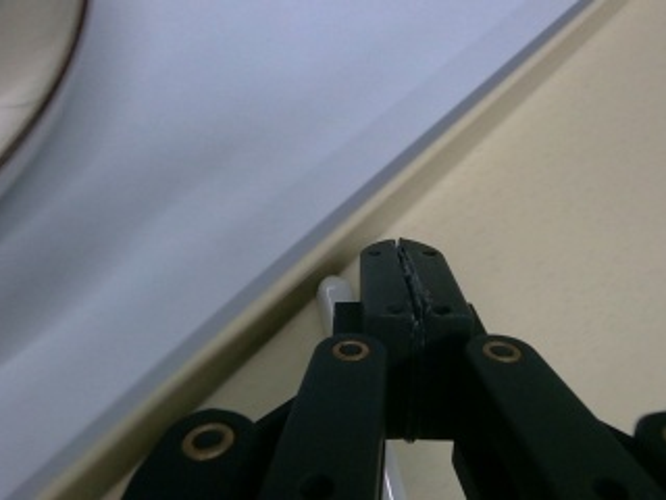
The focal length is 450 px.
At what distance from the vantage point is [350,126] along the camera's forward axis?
0.142 m

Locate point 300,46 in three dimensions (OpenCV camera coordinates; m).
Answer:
(-0.011, -0.068, 0.151)

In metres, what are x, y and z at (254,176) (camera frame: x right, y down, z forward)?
(-0.022, -0.021, 0.133)

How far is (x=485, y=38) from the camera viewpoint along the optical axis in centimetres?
16.3

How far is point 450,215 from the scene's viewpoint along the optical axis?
13.1cm

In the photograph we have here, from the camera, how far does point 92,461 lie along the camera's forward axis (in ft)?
0.299

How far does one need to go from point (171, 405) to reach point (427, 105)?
116 mm

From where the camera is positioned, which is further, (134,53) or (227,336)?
(134,53)

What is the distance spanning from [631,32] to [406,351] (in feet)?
0.569

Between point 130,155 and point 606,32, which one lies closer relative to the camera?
point 130,155

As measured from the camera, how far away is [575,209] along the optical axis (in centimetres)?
13.7

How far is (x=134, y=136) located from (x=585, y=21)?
15.8cm

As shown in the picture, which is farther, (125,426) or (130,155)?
(130,155)

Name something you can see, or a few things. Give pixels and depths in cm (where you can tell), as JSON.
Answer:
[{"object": "thin white stick", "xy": [331, 292]}, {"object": "beige tray", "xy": [646, 209], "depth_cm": 14.1}]

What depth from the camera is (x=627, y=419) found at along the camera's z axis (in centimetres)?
11.6

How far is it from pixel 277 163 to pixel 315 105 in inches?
0.97

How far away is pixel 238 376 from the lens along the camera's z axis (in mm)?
109

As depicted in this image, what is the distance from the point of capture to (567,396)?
0.191ft
